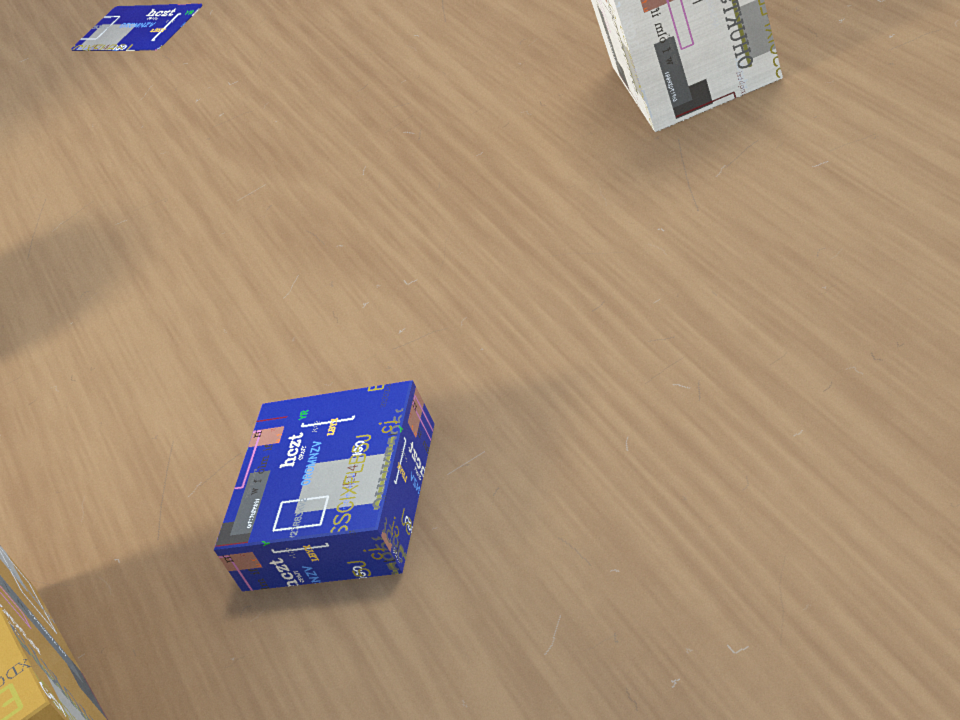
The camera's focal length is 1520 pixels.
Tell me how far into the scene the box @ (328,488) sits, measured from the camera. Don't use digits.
Fifty-nine centimetres.
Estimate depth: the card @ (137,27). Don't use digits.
One hundred three centimetres.
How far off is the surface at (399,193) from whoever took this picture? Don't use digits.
Seventy-seven centimetres.
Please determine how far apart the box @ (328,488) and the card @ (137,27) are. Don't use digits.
Fifty-six centimetres.
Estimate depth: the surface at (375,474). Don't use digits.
Fifty-eight centimetres.
